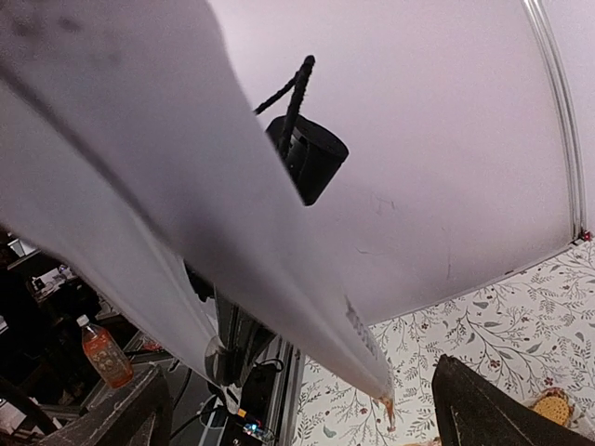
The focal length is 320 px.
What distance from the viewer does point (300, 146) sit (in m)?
0.250

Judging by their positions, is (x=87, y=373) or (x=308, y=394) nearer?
(x=308, y=394)

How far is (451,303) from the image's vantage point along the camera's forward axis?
54.4cm

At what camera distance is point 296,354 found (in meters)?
0.597

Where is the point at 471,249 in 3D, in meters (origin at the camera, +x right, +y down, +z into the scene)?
(0.363, 0.059, 0.595)

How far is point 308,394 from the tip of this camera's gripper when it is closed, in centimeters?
44.7

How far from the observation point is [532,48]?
0.456 meters

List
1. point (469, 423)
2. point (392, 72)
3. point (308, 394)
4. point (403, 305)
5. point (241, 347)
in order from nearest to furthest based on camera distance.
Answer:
point (469, 423)
point (241, 347)
point (308, 394)
point (392, 72)
point (403, 305)

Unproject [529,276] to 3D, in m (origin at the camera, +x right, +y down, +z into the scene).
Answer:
(0.449, 0.107, 0.497)

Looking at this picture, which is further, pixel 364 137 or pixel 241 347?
pixel 364 137

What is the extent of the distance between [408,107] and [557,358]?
481mm

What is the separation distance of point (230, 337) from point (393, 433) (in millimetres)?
314

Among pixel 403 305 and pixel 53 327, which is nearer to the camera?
pixel 403 305

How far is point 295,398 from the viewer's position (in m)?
0.474

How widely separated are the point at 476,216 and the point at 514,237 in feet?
0.381

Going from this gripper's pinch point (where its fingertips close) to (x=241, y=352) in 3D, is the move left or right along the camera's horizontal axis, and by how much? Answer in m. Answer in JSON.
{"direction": "left", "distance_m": 0.035}

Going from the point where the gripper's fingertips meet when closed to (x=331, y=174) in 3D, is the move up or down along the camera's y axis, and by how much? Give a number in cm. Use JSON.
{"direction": "up", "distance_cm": 9.2}

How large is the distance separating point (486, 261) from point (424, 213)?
0.193 metres

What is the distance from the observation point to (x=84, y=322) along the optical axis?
629 mm

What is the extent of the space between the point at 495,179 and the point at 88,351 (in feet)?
3.235

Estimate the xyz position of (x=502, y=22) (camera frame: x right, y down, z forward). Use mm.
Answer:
(402, -392, 449)

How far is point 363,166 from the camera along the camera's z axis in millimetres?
568

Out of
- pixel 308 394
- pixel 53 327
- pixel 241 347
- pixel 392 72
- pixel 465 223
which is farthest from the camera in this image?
pixel 53 327

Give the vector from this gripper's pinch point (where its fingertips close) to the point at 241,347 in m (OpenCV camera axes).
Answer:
(-0.035, 0.023, 0.083)

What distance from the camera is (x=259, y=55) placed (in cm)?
52.0

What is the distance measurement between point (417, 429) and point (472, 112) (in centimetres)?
54.0

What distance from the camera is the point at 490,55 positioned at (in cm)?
47.4
